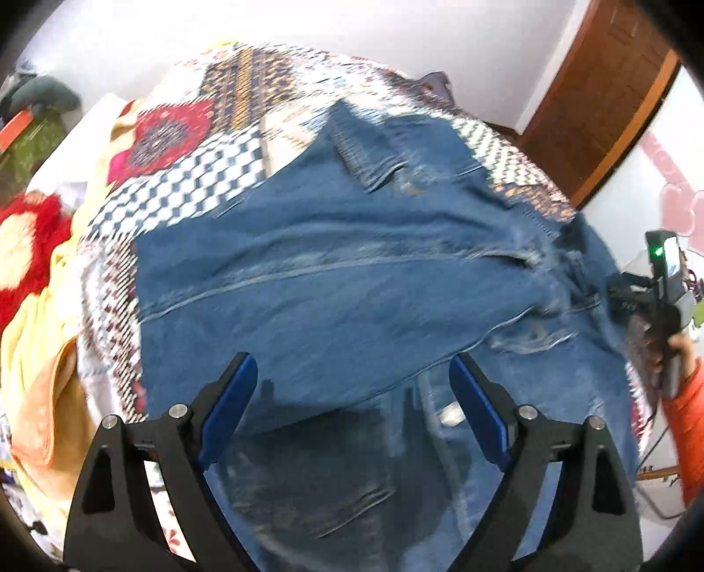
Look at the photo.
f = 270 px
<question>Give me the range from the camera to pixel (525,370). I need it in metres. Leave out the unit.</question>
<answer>0.199</answer>
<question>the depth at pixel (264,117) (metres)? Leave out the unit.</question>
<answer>0.294</answer>
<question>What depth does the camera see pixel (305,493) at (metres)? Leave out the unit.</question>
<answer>0.136</answer>
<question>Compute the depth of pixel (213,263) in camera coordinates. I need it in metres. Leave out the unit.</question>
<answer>0.200</answer>
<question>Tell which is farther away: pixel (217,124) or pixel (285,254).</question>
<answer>pixel (217,124)</answer>
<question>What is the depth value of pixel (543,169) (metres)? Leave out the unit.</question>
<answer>1.541</answer>
